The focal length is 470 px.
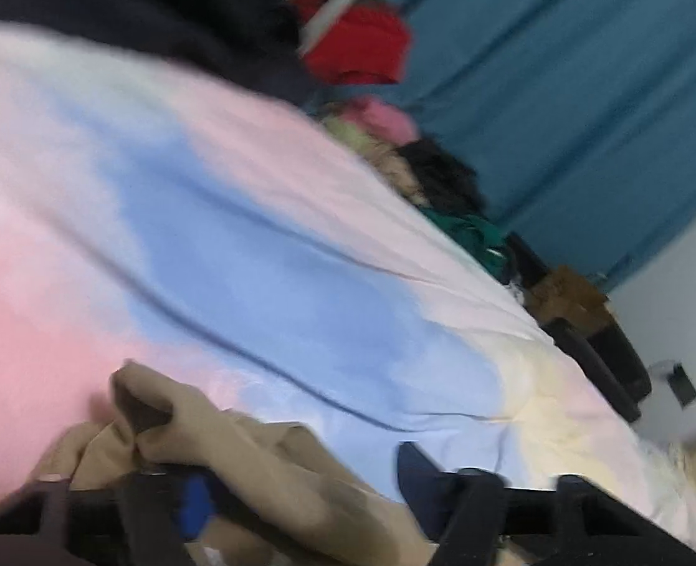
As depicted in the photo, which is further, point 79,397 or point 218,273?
point 218,273

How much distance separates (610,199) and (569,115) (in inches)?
17.02

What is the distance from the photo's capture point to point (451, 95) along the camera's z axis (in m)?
1.44

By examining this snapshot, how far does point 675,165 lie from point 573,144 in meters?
0.55

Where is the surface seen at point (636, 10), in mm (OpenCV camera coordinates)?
(1056, -1024, 1230)

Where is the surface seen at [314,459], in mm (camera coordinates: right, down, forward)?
(-11, 59, 149)

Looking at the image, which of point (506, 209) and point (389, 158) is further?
point (506, 209)

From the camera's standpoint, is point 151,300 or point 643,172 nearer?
point 151,300

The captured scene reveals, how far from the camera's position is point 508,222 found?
5.697 ft

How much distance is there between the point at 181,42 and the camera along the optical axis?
1.155 feet

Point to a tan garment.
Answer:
(247,466)

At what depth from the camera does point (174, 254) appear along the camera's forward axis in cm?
21.0

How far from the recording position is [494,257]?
126.4cm

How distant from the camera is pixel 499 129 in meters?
1.52

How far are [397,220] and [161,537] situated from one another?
1.559ft

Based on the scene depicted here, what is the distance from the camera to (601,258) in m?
1.86

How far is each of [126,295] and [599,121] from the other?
179.5 cm

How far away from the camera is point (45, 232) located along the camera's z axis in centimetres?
16.1
